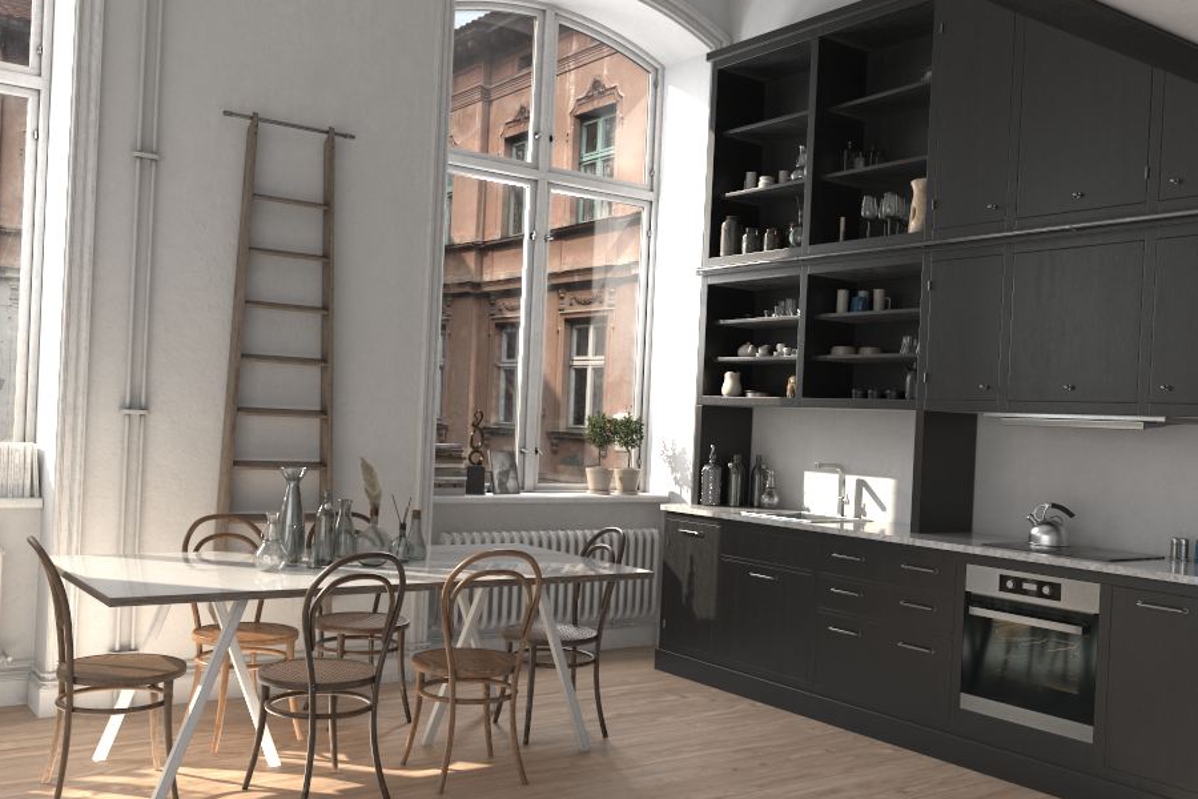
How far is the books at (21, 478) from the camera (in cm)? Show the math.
Endpoints: (19, 442), (19, 497)
True size ≈ 25.3 cm
Apparent size = 497 - 442 = 55 px
Focal length ≈ 1180 px
Depth = focal length * true size / apparent size = 1180 * 25.3 / 55 = 542.8 cm
